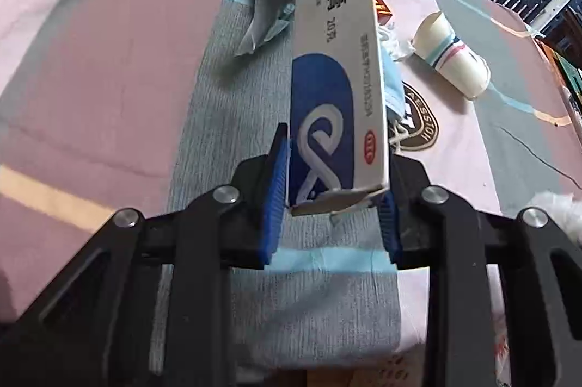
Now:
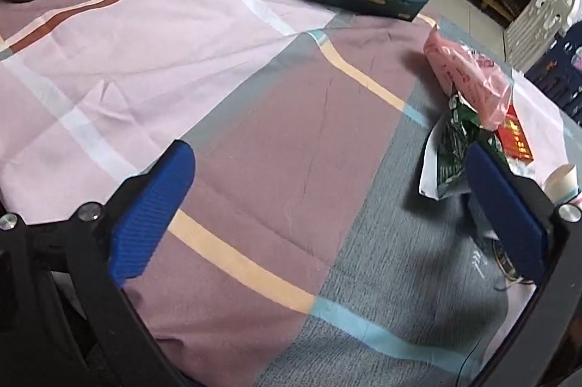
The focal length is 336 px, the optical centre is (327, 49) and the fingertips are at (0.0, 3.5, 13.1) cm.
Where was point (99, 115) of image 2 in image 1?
out of view
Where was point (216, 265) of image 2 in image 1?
[56, 218]
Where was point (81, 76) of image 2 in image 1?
out of view
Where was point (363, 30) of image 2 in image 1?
out of view
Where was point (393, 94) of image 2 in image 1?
out of view
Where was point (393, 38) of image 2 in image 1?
out of view
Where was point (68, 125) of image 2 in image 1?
out of view
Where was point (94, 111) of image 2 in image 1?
out of view
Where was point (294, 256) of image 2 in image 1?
[128, 183]
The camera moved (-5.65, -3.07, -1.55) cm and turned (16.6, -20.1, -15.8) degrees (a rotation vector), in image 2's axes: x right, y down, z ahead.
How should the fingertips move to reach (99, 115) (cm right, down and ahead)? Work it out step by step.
Match in image 1: out of view, so can't triangulate
Depth ~ 16.3 cm
Right of the camera ~ -13.6 cm
Down from the camera ~ 3.9 cm
Offset = (right, down, depth) - fingertips = (-13.6, 3.9, 16.3) - (0.0, 3.5, 13.1) = (-13.6, 0.4, 3.2) cm
Would closing now pinch that exact spot? no
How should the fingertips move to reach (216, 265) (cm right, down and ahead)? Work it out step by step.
Match in image 1: (56, 218)
Lens distortion: too large to triangulate
Depth ~ 14.6 cm
Right of the camera ~ -6.0 cm
Down from the camera ~ 11.7 cm
Offset = (right, down, depth) - fingertips = (-6.0, 11.7, 14.6) - (0.0, 3.5, 13.1) = (-6.0, 8.2, 1.5) cm
Would closing now pinch that exact spot? no
